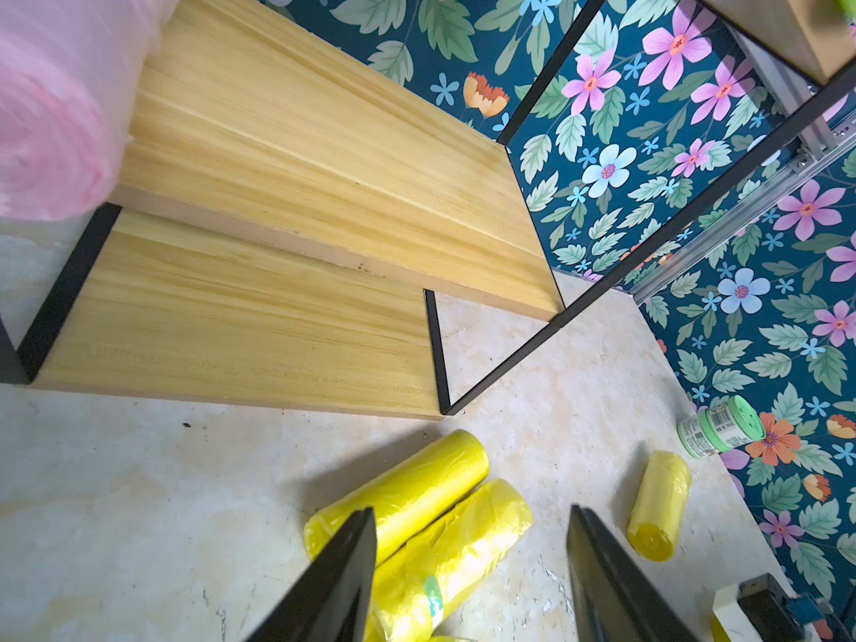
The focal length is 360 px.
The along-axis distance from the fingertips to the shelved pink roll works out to 5 centimeters.
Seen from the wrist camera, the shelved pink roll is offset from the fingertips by 10 centimeters to the left.
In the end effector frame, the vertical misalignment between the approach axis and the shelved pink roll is 10 centimeters up.
